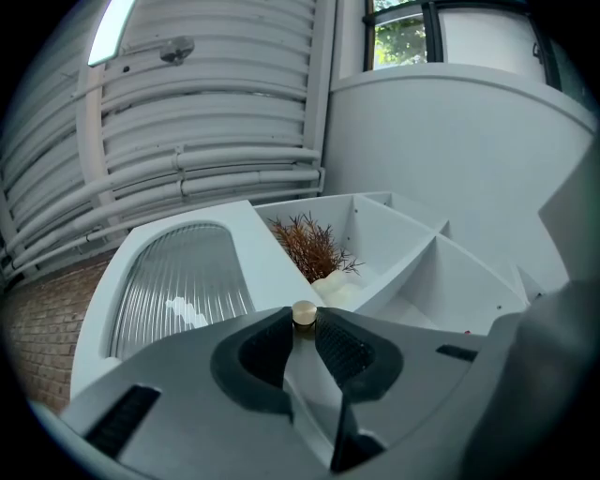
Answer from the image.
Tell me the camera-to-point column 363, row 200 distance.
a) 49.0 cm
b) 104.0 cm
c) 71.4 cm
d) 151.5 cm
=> a
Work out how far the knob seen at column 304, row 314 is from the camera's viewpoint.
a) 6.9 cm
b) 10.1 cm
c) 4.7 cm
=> b
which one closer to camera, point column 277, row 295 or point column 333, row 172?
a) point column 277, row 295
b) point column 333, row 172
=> a
